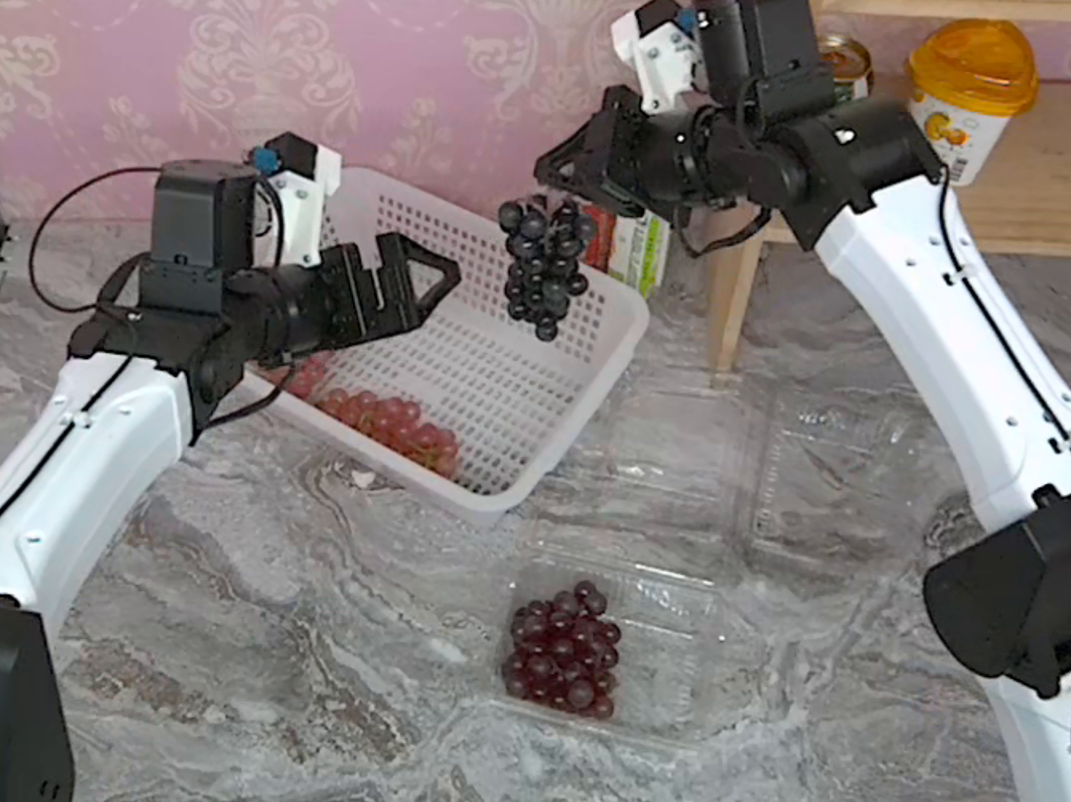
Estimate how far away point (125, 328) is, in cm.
63.7
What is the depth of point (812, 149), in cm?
62.8
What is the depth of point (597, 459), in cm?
104.6
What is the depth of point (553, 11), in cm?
105.8
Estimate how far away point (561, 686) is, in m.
0.861
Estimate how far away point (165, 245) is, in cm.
68.0
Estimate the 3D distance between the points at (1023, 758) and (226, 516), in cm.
64.1
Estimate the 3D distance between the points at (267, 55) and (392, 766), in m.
0.636
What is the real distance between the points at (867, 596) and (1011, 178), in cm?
36.0
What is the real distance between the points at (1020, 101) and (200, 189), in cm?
60.5
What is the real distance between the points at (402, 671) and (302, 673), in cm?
7.8
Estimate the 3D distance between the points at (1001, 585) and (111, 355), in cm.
46.1
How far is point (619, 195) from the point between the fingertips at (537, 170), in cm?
10.1
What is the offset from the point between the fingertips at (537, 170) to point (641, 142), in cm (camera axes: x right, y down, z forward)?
6.2, -0.4, -9.1
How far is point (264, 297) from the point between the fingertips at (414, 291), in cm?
15.3
